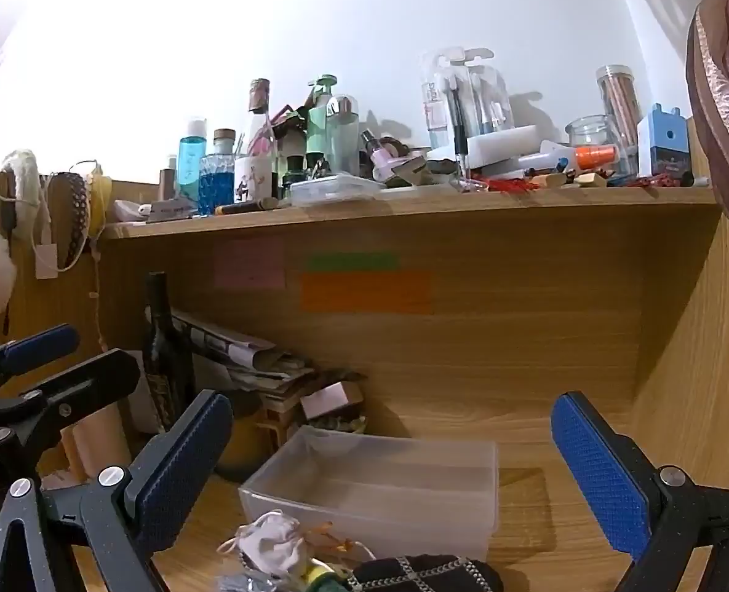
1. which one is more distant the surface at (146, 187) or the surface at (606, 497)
The surface at (146, 187)
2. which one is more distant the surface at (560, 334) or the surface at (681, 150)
The surface at (560, 334)
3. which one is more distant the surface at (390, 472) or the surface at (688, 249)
The surface at (390, 472)
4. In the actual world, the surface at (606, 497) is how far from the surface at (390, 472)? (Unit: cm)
42.4 centimetres
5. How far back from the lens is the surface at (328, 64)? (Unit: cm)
52.3 centimetres
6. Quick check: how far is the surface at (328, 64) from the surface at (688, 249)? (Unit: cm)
56.6 centimetres
